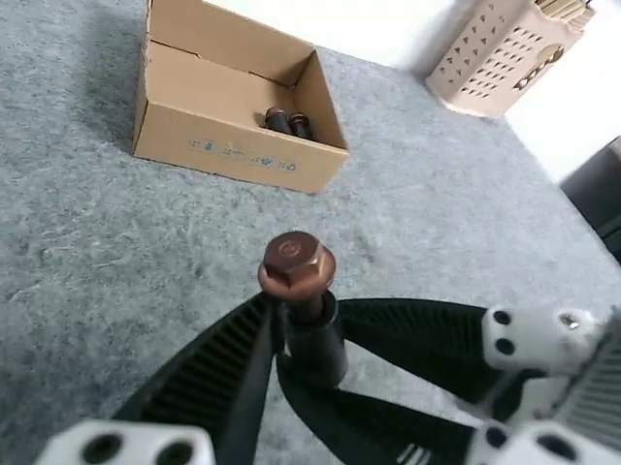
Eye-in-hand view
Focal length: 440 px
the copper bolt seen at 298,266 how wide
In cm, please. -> Around 1.8 centimetres.
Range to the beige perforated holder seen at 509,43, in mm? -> Around 579 millimetres.
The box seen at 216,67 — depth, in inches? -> Around 16.3 inches.
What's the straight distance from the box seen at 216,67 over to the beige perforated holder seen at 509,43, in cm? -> Around 39.9 centimetres.
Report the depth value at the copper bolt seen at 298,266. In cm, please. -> Around 10.8 centimetres.
